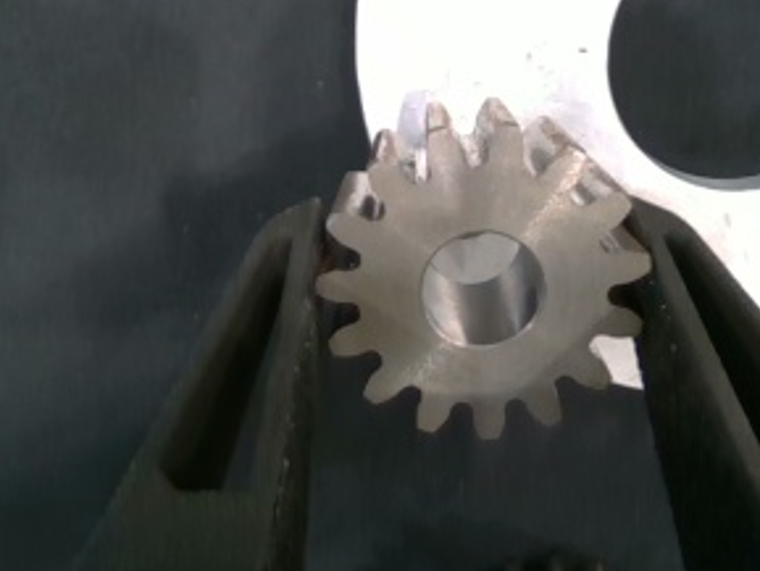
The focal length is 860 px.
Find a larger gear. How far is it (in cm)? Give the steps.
Location: (474, 217)
Edges: (418, 393), (557, 129)
Size in the image = sqrt((557 - 418)^2 + (393 - 129)^2) = 298 px
Actual size: about 3.9 cm
Depth = focal length * actual size / size in the image = 860 * 3.9 / 298 = 11.3 cm
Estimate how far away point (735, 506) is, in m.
0.078
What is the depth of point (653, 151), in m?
0.157
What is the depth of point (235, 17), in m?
0.153
